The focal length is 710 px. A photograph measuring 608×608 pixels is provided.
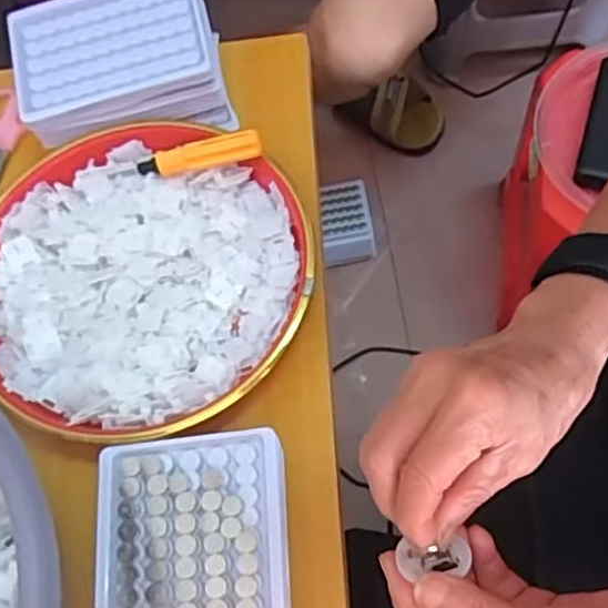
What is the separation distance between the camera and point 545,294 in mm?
331

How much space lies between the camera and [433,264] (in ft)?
3.396

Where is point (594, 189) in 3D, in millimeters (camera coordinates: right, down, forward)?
(295, -117, 705)

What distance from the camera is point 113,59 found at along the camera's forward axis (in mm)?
540

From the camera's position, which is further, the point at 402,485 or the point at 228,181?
the point at 228,181

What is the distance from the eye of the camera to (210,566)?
1.184ft

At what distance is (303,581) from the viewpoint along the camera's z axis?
1.319 feet

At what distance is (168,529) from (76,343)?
0.140m

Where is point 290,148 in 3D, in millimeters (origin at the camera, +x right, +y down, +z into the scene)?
(-7, -116, 577)

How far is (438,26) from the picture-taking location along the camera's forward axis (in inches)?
31.25

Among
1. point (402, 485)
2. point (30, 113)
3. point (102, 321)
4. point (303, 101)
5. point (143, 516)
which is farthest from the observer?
point (303, 101)

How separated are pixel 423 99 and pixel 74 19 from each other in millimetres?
650

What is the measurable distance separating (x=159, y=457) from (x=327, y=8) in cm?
53.4

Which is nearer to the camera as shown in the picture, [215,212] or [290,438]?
[290,438]

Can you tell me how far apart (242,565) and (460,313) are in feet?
2.277

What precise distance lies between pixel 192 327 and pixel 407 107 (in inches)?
29.46

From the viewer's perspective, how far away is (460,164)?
108.5 cm

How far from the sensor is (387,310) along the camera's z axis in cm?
100.3

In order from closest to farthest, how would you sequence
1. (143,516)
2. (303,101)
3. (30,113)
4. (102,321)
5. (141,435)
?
(143,516) → (141,435) → (102,321) → (30,113) → (303,101)

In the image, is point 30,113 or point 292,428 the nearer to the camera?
point 292,428

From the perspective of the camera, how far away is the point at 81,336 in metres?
0.460

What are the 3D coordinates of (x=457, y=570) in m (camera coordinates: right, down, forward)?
(0.065, 0.115, 0.286)

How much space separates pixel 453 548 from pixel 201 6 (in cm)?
43.4
